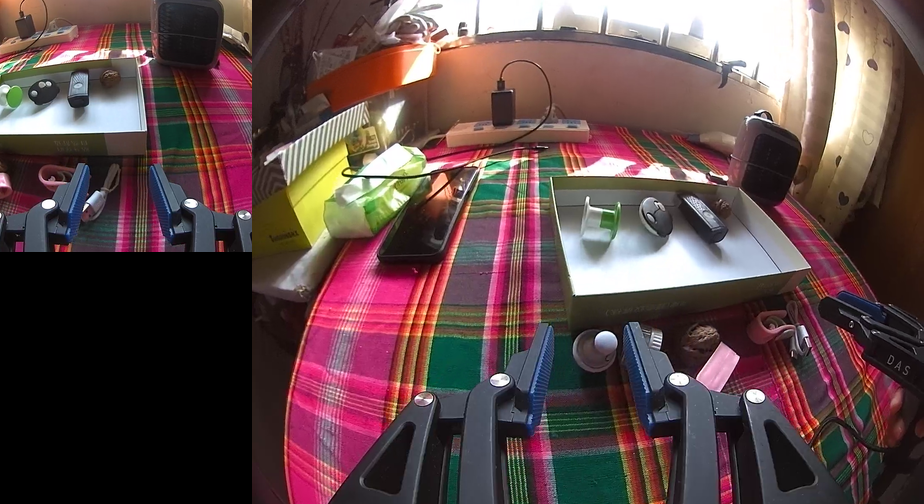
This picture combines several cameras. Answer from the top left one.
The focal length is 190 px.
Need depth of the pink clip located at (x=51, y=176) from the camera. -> Roughly 0.156 m
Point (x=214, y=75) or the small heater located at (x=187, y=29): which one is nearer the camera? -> The small heater located at (x=187, y=29)
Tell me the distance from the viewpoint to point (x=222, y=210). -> Roughly 0.139 m
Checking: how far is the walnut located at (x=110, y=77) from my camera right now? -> Roughly 0.250 m
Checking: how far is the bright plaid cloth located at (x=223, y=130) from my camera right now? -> Roughly 0.203 m
